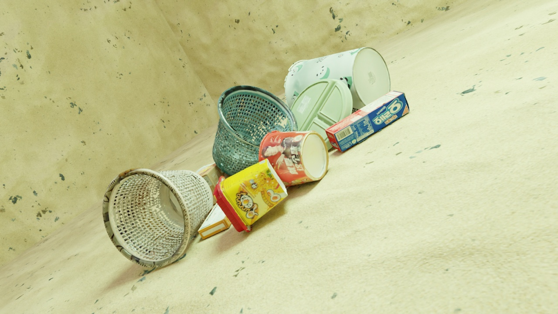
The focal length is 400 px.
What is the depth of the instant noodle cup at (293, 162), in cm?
89.4
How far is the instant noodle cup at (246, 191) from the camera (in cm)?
82.6
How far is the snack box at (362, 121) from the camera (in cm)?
98.6
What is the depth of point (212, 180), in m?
1.13
